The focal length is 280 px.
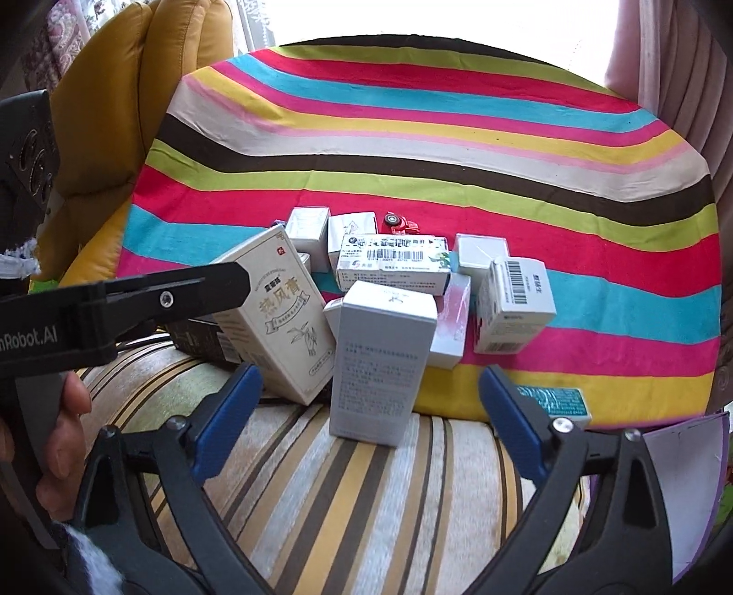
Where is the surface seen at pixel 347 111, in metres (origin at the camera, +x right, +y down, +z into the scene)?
(-0.044, -0.311, 0.441)

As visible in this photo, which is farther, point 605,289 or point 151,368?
point 605,289

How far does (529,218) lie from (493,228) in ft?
0.179

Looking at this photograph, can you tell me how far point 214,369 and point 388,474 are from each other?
0.149 metres

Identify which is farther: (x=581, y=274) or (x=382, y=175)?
(x=382, y=175)

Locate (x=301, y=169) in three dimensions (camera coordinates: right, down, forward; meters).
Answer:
(-0.095, -0.156, 0.353)

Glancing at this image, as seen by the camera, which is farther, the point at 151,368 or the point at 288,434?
the point at 151,368

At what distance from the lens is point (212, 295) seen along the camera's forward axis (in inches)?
3.73

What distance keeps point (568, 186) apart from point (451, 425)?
348mm

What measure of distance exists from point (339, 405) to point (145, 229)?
1.254 ft

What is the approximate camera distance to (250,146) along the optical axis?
39.7 cm

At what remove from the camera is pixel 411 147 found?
0.366 meters

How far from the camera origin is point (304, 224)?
22.8cm

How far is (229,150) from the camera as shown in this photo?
38.3 cm

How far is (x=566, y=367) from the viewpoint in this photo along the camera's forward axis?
18.5cm

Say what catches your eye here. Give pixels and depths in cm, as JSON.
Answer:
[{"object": "tall white carton", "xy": [380, 357], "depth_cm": 12.0}]

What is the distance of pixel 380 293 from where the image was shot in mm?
124

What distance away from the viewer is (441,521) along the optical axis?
9.3cm
